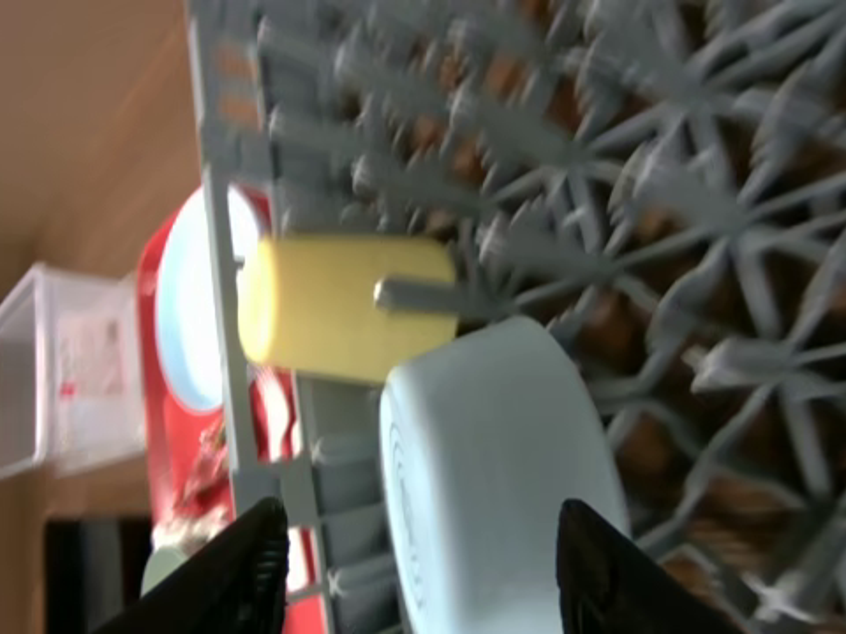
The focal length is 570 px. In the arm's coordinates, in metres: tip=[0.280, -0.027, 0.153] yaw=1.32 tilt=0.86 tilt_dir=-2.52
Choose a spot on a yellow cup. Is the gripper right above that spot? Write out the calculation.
Yellow cup: pixel (314, 328)
Spot straight below the gripper: (699, 436)
Gap right in the picture ≈ -0.123 m
Gap up in the picture ≈ 0.040 m
Picture right, in the arm's axes = (cos(yaw), sin(yaw)) = (cos(1.32), sin(1.32)) = (0.248, 0.969)
Picture up, in the arm's axes = (-sin(yaw), cos(yaw)) = (-0.969, 0.248)
Move = gap right · picture right + gap up · picture up = -0.123 · (0.248, 0.969) + 0.040 · (-0.969, 0.248) = (-0.069, -0.109) m
New position = tip + move = (0.280, -0.027) + (-0.069, -0.109) = (0.211, -0.136) m
Length of the move = √((-0.069)² + (-0.109)²) = 0.129 m
Lined up (within 0.02 m)? 0.129 ≥ 0.02, so no
